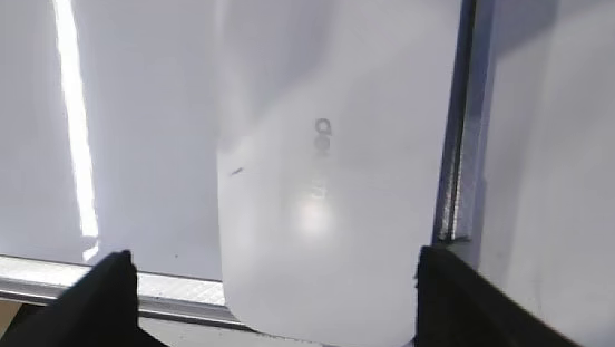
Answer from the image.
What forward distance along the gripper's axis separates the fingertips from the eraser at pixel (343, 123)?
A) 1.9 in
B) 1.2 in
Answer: B
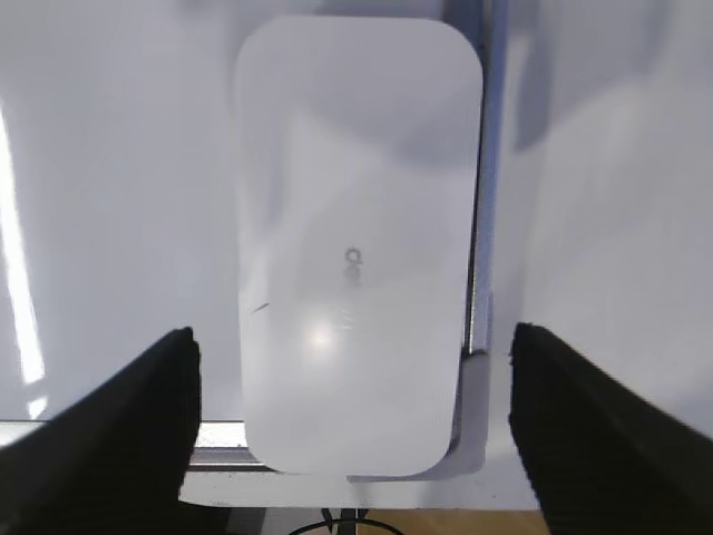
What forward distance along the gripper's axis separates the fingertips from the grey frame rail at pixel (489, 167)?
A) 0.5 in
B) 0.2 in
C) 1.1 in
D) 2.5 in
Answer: D
